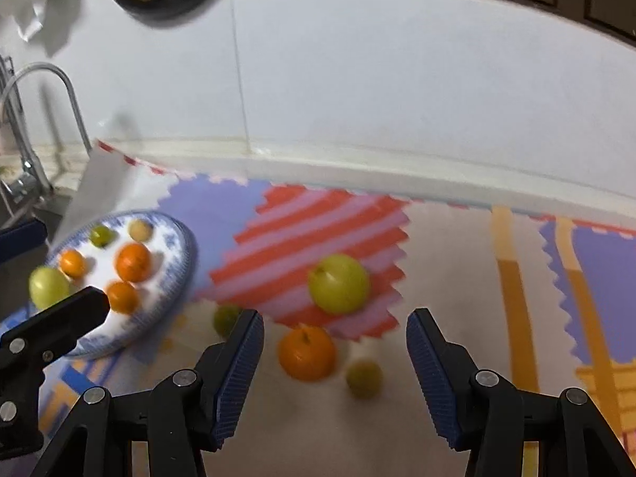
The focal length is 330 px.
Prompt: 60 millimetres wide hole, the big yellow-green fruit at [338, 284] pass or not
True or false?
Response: True

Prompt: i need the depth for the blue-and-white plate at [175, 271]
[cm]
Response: 28.8 centimetres

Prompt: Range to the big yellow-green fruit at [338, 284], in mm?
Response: 240 millimetres

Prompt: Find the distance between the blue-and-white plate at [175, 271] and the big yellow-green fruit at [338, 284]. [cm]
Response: 16.5 centimetres

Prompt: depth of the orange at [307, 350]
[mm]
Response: 204 millimetres

